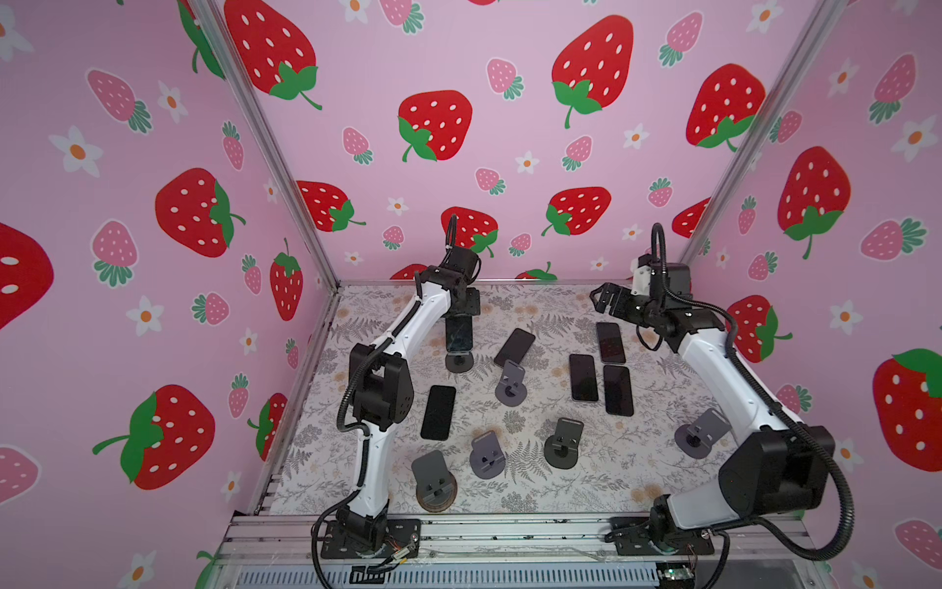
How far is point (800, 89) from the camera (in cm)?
78.6
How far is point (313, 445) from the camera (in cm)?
88.5
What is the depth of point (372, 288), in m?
1.218
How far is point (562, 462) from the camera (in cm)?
85.3
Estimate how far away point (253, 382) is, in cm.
83.4
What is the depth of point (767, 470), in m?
0.423
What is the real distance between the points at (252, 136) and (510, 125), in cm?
61.6
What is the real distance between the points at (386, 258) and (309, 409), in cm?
51.2
